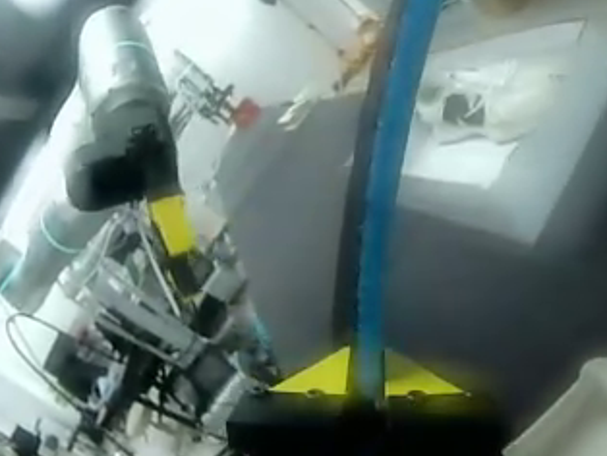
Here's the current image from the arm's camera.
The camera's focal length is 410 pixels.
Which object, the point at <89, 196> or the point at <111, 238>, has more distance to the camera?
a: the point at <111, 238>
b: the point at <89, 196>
a: the point at <111, 238>
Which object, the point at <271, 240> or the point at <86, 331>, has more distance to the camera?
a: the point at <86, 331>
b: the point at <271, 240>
a: the point at <86, 331>
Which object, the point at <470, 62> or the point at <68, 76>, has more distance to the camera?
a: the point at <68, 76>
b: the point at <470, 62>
a: the point at <68, 76>
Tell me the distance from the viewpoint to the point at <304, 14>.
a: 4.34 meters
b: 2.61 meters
a: 4.34 meters
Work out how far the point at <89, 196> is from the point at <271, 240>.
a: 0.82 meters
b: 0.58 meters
a: 0.82 meters
